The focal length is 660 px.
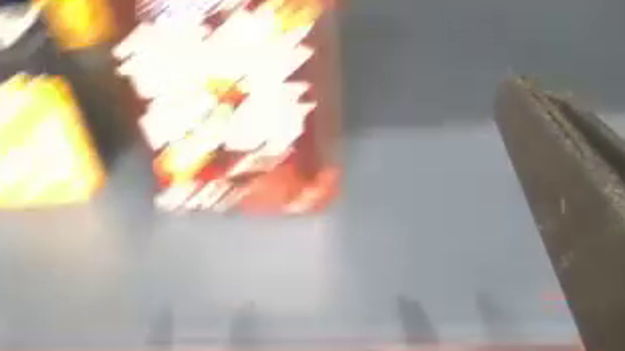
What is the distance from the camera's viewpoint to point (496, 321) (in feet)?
0.974

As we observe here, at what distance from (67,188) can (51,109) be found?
0.057 metres

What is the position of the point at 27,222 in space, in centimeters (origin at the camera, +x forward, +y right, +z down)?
(33.0, -14.7, 2.5)

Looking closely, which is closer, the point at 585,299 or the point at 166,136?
the point at 585,299

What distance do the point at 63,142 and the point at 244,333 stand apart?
4.88 inches

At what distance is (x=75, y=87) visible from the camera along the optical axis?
0.986ft

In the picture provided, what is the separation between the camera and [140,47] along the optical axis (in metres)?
0.255

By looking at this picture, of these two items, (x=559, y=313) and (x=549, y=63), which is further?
(x=549, y=63)

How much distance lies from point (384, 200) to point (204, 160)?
9.0cm

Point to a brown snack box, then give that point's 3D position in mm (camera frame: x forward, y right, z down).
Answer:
(224, 15), at (244, -32, -59)

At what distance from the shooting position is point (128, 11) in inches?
9.56

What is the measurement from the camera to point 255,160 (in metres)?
0.305

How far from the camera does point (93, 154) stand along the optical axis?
0.329 meters

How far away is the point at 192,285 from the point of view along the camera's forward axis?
0.306m

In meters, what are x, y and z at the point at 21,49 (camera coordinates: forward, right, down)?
(0.268, -0.124, -0.054)

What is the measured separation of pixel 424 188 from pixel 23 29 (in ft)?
0.662

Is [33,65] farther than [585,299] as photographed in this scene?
Yes

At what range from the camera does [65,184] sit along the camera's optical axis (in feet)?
1.094
